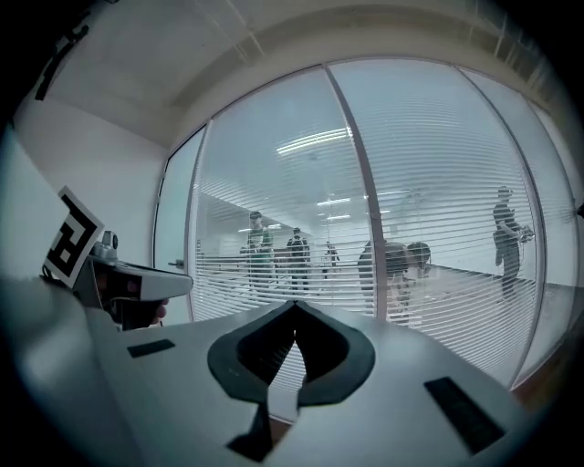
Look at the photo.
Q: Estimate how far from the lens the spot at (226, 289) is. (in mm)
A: 617 mm
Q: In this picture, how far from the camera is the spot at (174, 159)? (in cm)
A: 115.5 cm
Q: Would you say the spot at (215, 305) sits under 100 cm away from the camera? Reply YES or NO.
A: YES
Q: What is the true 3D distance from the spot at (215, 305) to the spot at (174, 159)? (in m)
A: 1.604 m
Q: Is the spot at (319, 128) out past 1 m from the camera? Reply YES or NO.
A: NO
